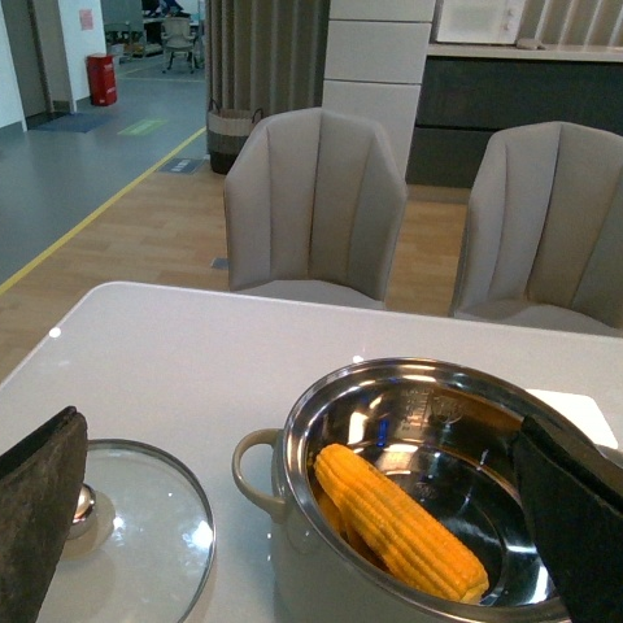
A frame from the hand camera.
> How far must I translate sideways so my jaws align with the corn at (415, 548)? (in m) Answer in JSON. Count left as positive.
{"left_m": -0.103}
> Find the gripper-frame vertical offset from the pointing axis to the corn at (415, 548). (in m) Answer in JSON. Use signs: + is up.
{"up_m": -0.236}
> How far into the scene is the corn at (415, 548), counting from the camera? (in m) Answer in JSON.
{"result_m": 0.345}
